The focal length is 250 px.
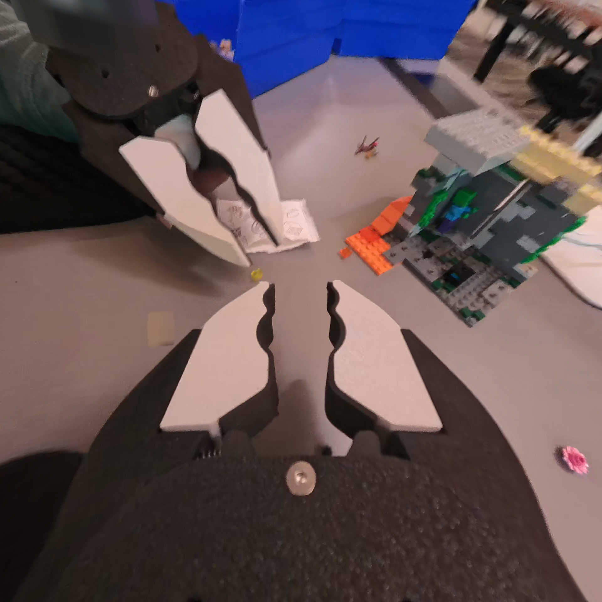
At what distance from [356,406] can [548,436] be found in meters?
0.20

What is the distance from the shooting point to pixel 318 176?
0.29 m

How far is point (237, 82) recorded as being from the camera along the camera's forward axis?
14.9 centimetres

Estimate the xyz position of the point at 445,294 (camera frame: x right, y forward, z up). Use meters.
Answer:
(0.127, 0.223, 0.006)

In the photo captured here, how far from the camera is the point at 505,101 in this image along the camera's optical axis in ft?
8.20

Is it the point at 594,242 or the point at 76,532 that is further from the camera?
the point at 594,242

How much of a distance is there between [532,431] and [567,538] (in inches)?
2.19

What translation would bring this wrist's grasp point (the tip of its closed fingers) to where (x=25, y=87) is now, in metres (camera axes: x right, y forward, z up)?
(-0.199, 0.039, 0.145)

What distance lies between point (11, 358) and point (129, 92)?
0.560 feet

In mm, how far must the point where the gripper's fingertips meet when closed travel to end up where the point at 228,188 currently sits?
175

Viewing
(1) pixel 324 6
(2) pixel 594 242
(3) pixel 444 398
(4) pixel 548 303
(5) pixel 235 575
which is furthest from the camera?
(1) pixel 324 6

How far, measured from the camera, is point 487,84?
269.3cm

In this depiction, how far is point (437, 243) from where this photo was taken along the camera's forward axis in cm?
25.1

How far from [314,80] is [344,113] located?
0.373ft

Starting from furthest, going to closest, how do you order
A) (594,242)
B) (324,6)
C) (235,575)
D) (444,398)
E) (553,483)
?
(324,6)
(594,242)
(553,483)
(444,398)
(235,575)

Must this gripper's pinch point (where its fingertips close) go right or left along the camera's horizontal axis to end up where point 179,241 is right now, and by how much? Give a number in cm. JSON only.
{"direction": "left", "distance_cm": 10.4}

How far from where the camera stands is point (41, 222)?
7.85 inches

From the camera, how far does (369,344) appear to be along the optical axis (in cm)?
8.7

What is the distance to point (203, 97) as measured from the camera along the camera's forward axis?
147 mm

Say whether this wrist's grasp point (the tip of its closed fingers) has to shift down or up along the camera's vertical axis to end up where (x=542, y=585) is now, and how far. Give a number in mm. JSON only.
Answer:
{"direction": "down", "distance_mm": 54}

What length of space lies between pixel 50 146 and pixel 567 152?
0.42 m

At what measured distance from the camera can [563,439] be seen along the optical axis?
176mm

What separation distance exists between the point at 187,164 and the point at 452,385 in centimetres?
16.7

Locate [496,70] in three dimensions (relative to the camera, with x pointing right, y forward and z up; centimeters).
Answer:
(232.4, 300.7, 274.9)

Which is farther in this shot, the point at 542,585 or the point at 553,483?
the point at 553,483

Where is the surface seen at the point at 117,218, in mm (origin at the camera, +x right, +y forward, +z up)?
(-157, 216, 71)
